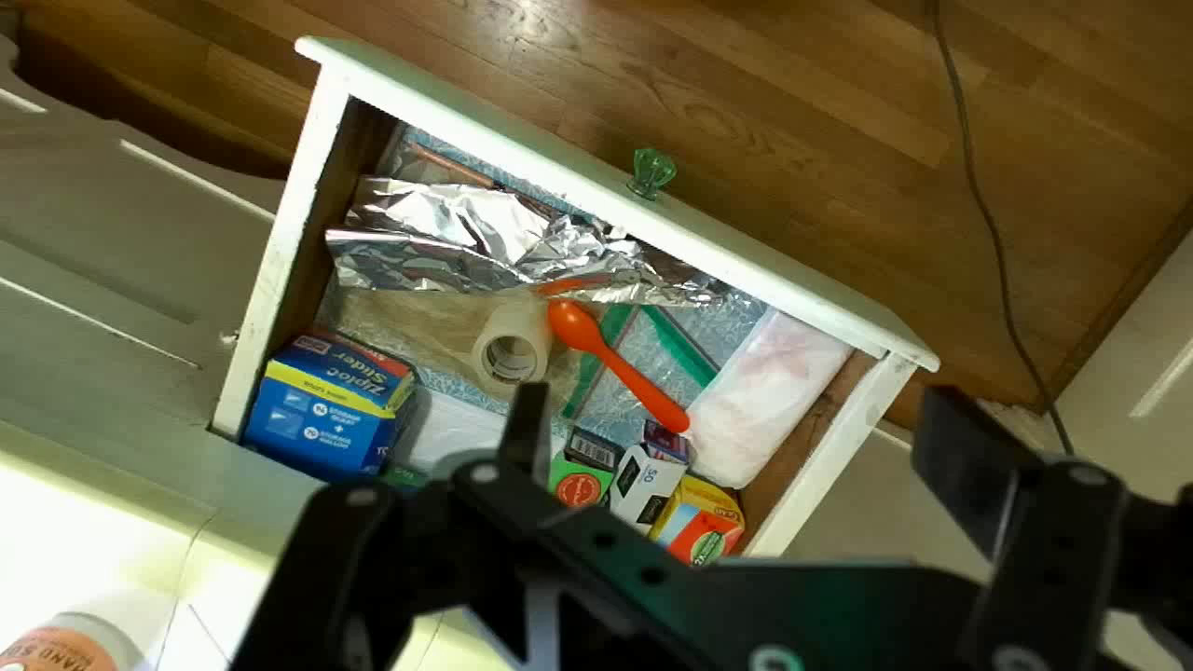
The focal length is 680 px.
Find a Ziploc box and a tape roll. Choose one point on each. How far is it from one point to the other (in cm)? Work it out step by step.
Ziploc box: at (333, 406), depth ~ 52.1 cm
Tape roll: at (511, 350), depth ~ 54.9 cm
Gap across the image ~ 13.8 cm
Depth gap = 54.9 - 52.1 = 2.8 cm
Distance = sqrt(gap across the image**2 + depth gap**2) = sqrt(13.8**2 + 2.8**2) = 14.1 cm
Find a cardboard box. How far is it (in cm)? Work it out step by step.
Location: (697, 527)
Edge pixels: (668, 503), (733, 544)
Span in pixels = sqrt((733 - 668)**2 + (544 - 503)**2) = 77 px
Actual span ~ 6.4 cm
Distance = focal length * actual span / span in pixels = 680 * 6.4 / 77 = 56.5 cm
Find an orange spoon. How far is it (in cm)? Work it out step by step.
Location: (573, 324)
Edge pixels: (550, 302), (680, 432)
Span in pixels = sqrt((680 - 550)**2 + (432 - 302)**2) = 184 px
Actual span ~ 15.5 cm
Distance = focal length * actual span / span in pixels = 680 * 15.5 / 184 = 57.3 cm
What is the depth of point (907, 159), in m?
1.17
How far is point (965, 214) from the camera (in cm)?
119.1
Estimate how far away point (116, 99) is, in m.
1.16
